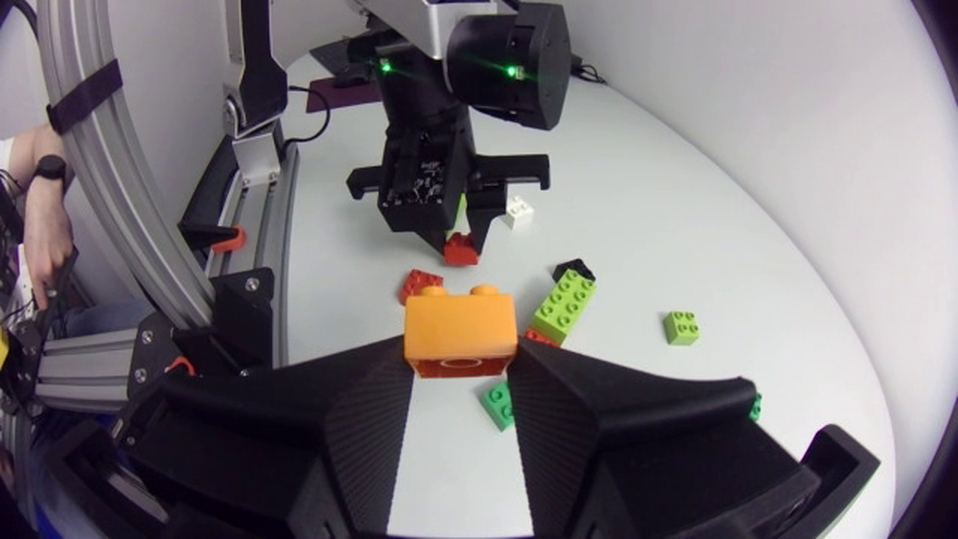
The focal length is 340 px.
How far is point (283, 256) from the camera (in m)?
0.317
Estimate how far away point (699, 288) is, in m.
0.355
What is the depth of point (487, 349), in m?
0.094
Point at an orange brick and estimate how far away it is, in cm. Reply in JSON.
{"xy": [460, 328], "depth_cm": 9.7}
